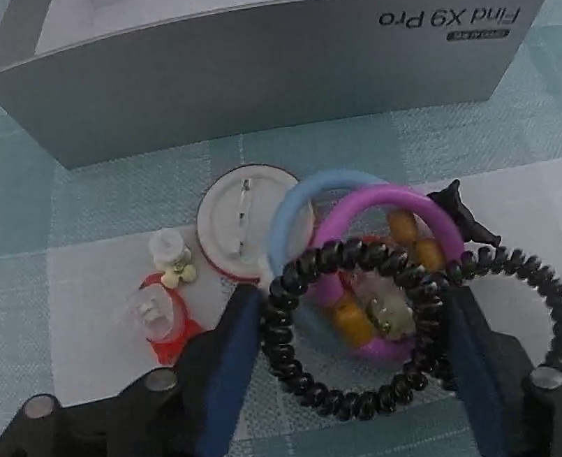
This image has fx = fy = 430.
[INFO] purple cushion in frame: False
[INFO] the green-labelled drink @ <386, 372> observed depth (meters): No green-labelled drink in this image
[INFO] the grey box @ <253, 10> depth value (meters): 0.101
